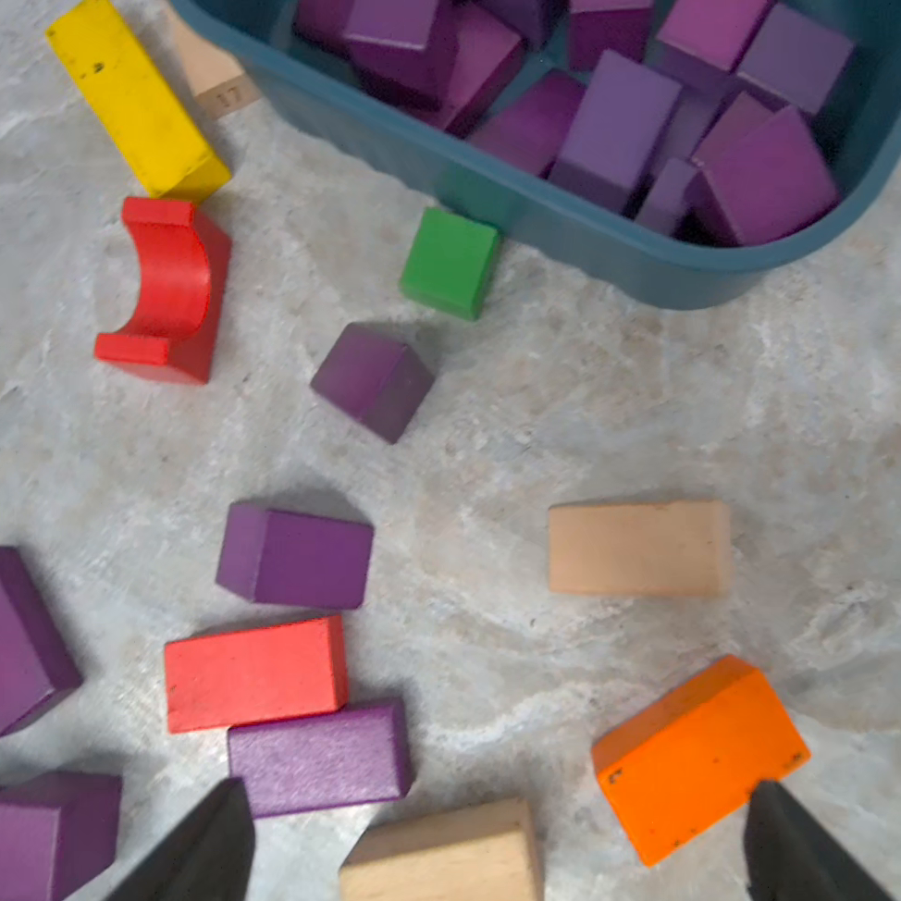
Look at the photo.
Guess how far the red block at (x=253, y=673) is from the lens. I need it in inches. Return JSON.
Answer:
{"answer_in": 8.7}
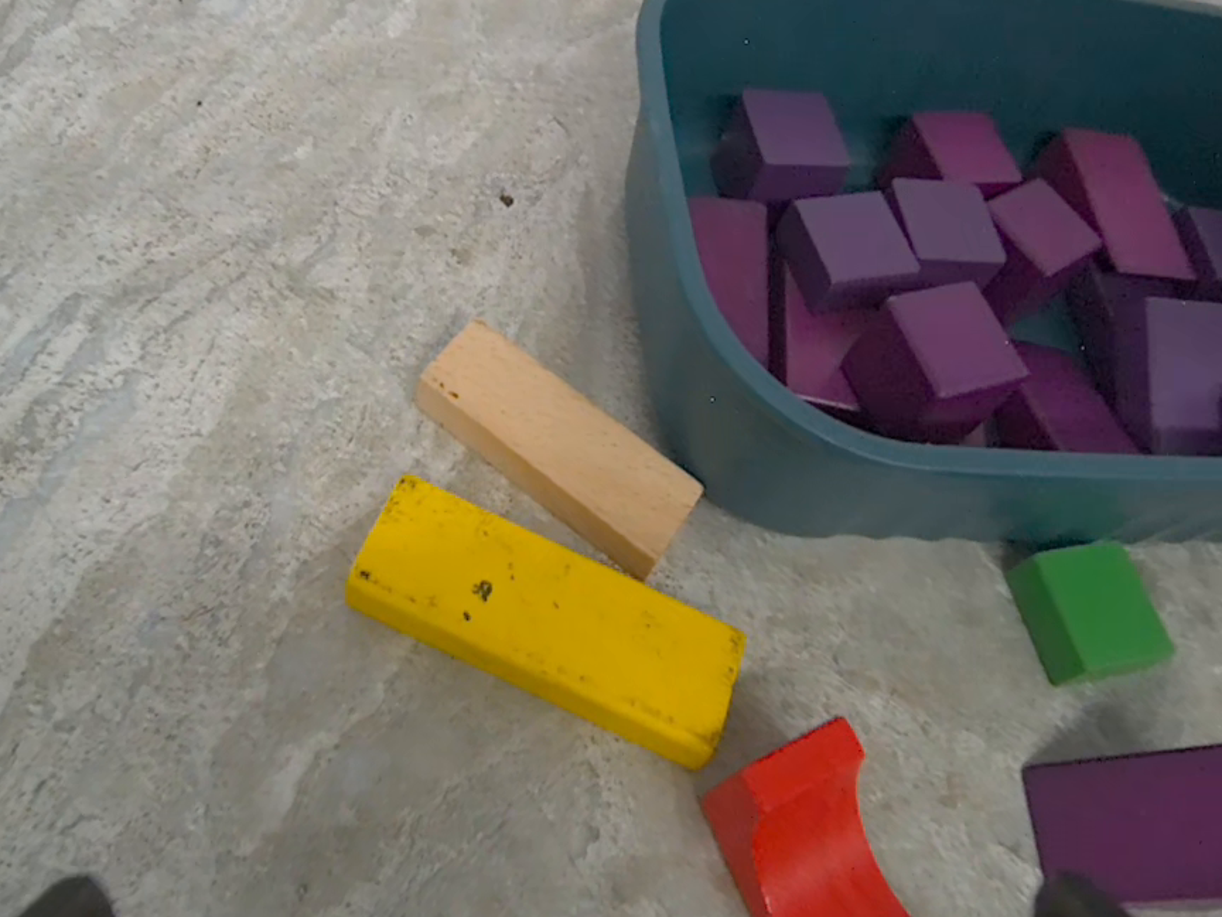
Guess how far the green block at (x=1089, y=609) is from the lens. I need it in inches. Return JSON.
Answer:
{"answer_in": 9.7}
